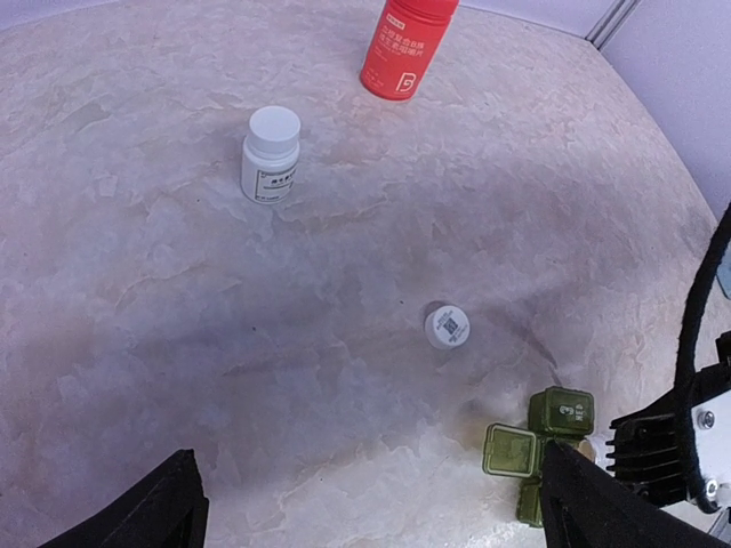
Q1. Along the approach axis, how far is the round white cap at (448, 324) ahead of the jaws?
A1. 137 millimeters

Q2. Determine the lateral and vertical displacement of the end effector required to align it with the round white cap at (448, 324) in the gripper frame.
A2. 48 millimeters to the right and 44 millimeters down

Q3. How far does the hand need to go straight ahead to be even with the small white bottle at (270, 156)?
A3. 157 millimeters

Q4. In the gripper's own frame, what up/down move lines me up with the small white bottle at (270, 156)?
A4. 52 millimeters up

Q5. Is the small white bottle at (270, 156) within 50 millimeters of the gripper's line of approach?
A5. nope

